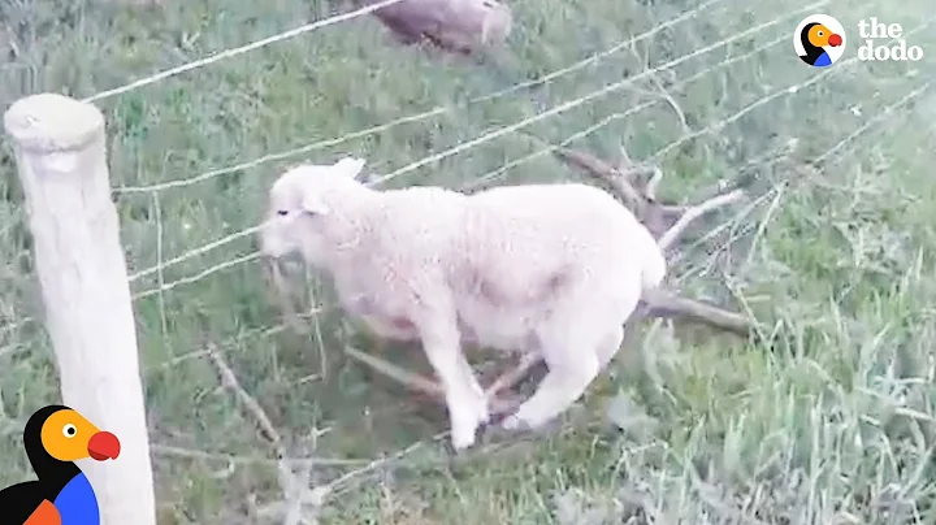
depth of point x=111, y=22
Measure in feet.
12.6 ft
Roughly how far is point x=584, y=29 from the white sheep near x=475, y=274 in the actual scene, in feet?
1.8 ft
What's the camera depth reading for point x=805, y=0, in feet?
13.2 ft
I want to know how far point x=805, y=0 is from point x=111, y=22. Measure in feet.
4.5 ft
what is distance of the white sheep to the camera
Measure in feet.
12.8 ft
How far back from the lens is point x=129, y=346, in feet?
12.6 ft
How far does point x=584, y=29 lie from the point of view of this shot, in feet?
13.1 ft
